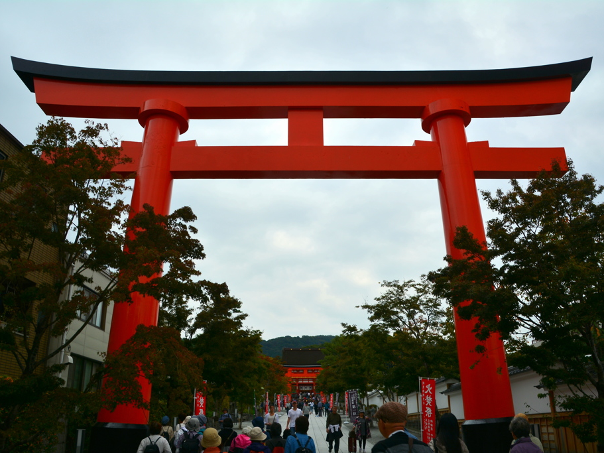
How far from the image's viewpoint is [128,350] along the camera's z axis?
25.8 feet

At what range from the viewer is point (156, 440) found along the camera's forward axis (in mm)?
7199

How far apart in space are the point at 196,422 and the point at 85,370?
37.0ft

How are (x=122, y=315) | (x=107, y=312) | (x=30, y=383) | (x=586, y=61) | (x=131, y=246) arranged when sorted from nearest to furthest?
(x=30, y=383) → (x=131, y=246) → (x=122, y=315) → (x=586, y=61) → (x=107, y=312)

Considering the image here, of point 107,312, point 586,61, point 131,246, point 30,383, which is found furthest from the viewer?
point 107,312

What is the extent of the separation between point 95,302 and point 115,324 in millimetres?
2625

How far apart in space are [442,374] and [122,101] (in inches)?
550

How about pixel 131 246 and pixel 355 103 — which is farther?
pixel 355 103

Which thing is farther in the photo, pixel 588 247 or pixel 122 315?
pixel 122 315

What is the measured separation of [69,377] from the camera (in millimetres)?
15884

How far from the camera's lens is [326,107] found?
43.4 feet

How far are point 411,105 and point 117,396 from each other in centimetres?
1008

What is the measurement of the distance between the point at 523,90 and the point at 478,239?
507 cm

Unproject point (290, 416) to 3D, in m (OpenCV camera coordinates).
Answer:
(-0.33, 5.53, 14.08)

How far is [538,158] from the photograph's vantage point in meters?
12.2

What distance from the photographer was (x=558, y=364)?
1203cm

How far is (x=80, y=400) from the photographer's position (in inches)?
289

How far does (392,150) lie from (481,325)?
5127 mm

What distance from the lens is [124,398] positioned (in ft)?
25.0

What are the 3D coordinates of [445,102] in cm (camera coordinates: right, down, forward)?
(384, -332, 1286)

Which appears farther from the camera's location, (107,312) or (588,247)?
(107,312)

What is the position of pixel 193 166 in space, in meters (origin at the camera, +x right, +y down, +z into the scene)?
(-2.76, -1.53, 12.38)

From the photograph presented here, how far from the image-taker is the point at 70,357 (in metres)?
14.3
